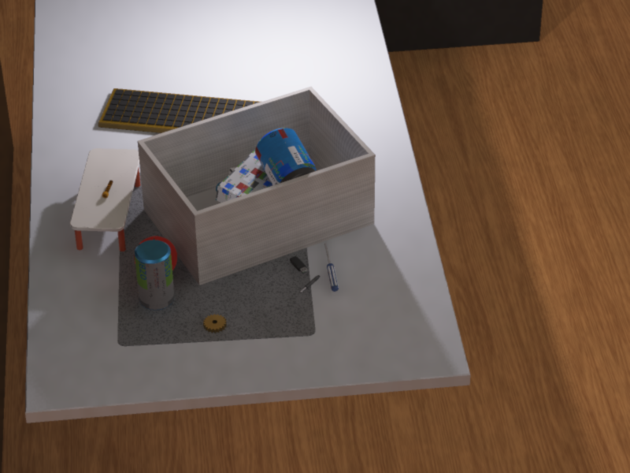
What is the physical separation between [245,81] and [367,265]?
66.7 cm

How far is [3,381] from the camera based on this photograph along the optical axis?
392.5cm

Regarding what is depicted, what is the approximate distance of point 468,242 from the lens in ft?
14.171

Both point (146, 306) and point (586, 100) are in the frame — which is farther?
point (586, 100)

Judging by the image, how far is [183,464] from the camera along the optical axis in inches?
147.92

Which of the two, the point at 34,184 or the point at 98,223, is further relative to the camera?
the point at 34,184

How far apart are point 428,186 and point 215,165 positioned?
1120 millimetres

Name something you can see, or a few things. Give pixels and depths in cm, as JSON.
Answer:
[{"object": "screwdriver", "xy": [331, 273], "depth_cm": 330.0}, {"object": "jar", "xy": [283, 156], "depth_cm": 328.9}]

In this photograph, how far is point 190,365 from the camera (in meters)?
3.132

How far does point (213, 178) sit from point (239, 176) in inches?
7.13

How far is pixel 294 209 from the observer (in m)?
3.303

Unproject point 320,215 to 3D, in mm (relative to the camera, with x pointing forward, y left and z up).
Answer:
(3346, -10, 40)

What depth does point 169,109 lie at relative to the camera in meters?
3.712

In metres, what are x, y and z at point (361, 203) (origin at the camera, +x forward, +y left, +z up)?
(3.382, -0.089, 0.063)

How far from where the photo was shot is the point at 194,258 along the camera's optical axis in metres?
3.270

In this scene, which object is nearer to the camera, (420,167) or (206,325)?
(206,325)

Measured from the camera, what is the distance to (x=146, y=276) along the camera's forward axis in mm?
3188

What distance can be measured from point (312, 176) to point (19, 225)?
52.70 inches
